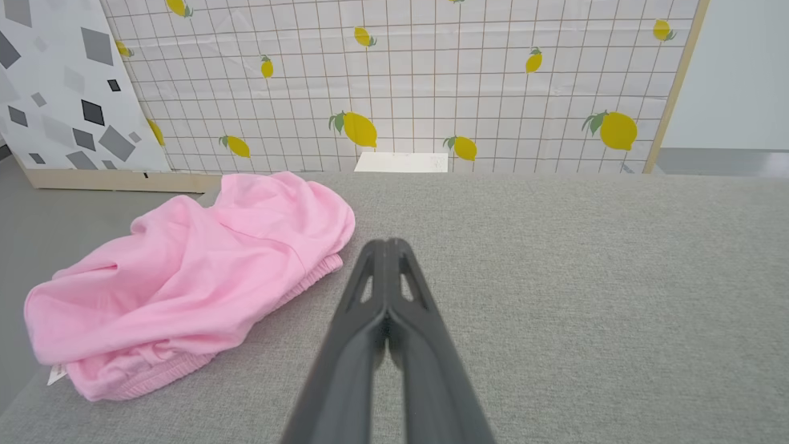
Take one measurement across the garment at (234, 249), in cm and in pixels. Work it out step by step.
Actual size ≈ 23.8 cm
Edge pixels: (65, 364), (326, 188)
Size in pixels = √((326 - 65)² + (364 - 188)²) = 315 px
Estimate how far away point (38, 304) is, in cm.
24.8
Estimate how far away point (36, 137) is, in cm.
110.4
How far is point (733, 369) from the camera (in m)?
0.221
